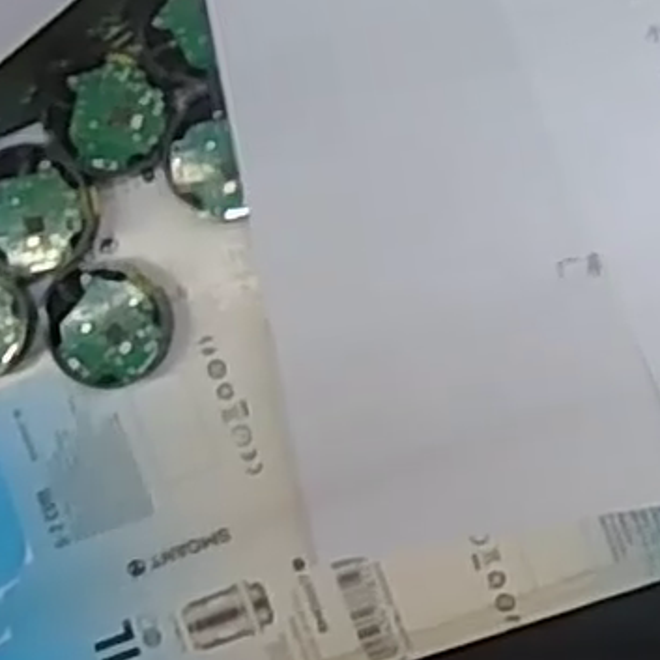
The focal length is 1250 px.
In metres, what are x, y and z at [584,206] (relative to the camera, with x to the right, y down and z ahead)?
(0.059, -0.029, 0.288)

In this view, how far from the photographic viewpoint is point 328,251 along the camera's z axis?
29.1cm

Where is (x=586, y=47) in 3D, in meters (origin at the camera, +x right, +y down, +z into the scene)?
(0.058, -0.064, 0.282)

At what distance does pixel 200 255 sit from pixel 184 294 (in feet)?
0.037

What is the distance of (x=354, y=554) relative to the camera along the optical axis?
11.93 inches

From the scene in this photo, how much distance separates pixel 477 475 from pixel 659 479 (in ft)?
0.137

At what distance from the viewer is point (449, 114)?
0.940 ft

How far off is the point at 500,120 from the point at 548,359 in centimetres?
5.7

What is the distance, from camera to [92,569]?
0.313 metres

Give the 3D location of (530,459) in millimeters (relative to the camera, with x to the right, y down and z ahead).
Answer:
(47, 30, 297)

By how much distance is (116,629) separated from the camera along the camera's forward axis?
31.3 cm

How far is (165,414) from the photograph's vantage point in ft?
1.010

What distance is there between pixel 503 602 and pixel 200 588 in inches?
2.89

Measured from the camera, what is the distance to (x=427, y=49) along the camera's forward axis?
0.284 m

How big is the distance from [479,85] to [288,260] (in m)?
0.060

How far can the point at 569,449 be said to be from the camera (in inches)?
11.62

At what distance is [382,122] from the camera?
0.287 metres
